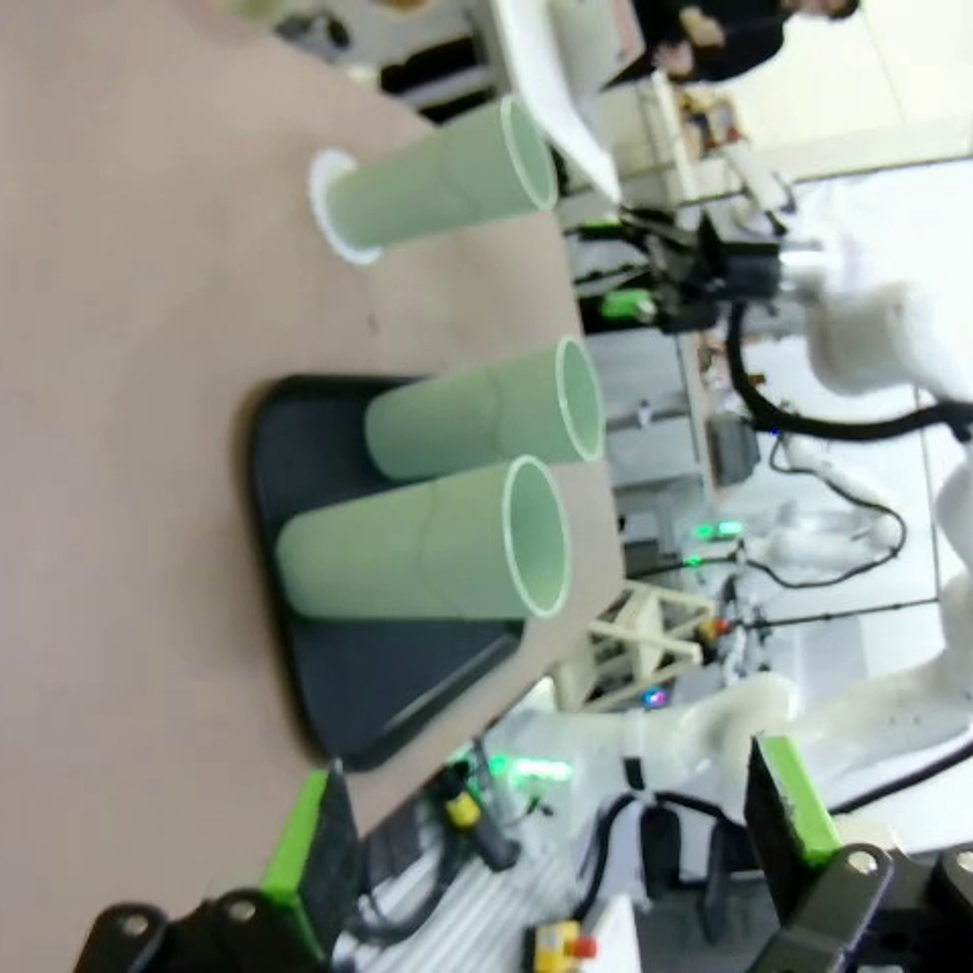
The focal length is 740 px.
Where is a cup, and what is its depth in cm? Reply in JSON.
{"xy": [469, 546], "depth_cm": 36.5}
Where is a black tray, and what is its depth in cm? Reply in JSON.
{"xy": [373, 680], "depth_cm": 50.5}
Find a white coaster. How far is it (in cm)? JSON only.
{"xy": [329, 163], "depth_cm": 53.5}
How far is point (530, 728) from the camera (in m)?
1.019
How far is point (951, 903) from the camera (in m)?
0.081
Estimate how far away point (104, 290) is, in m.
0.338
